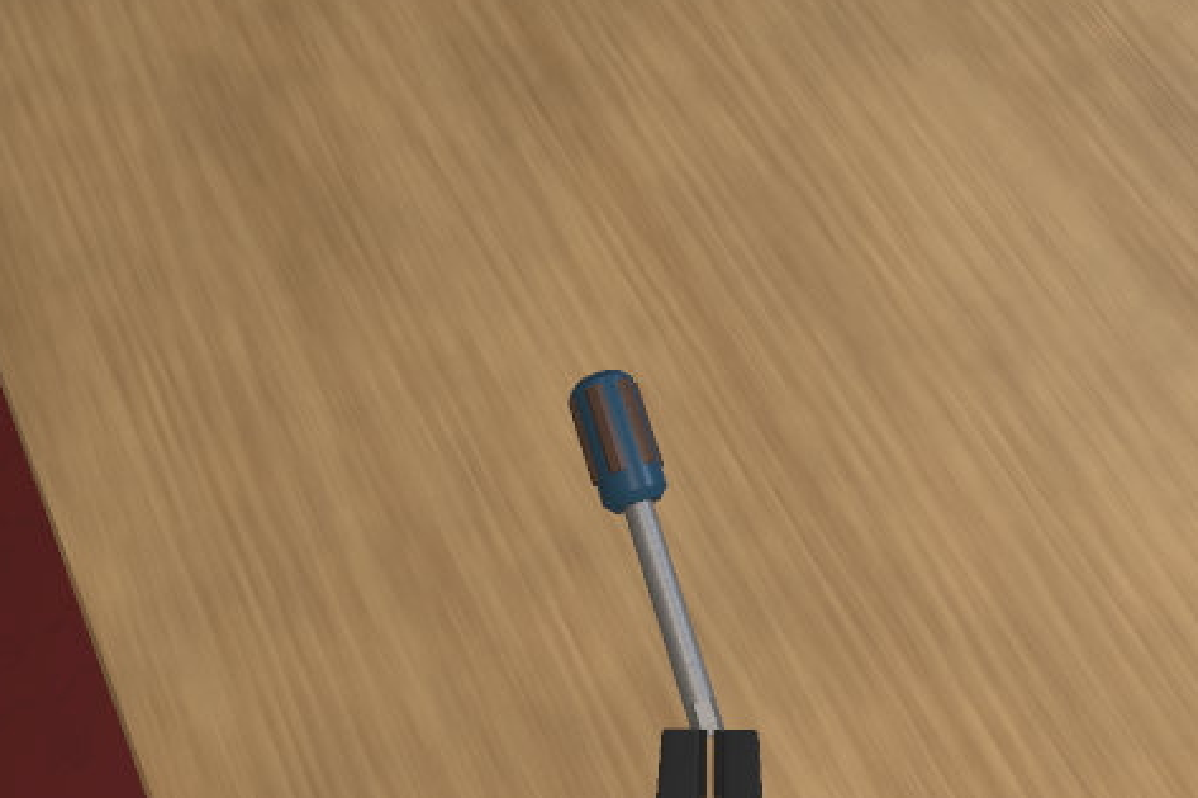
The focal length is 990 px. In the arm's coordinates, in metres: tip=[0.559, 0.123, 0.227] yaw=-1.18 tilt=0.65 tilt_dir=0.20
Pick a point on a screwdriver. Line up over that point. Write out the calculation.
Screwdriver: at (631, 492)
Where the gripper would land if it went straight down: (632, 756)
Gap right in the picture ≈ -0.005 m
Gap up in the picture ≈ 0.074 m
Picture right, in the arm's axes = (cos(yaw), sin(yaw)) = (cos(-1.18), sin(-1.18)) = (0.381, -0.925)
Picture up, in the arm's axes = (-sin(yaw), cos(yaw)) = (0.925, 0.381)
Move = gap right × picture right + gap up × picture up = -0.005 × (0.381, -0.925) + 0.074 × (0.925, 0.381) = (0.067, 0.033) m
New position = tip + move = (0.559, 0.123) + (0.067, 0.033) = (0.626, 0.156) m
Distance to move = √(0.067² + 0.033²) = 0.075 m
Lined up before moving (within 0.02 m)? 0.075 ≥ 0.02, so no
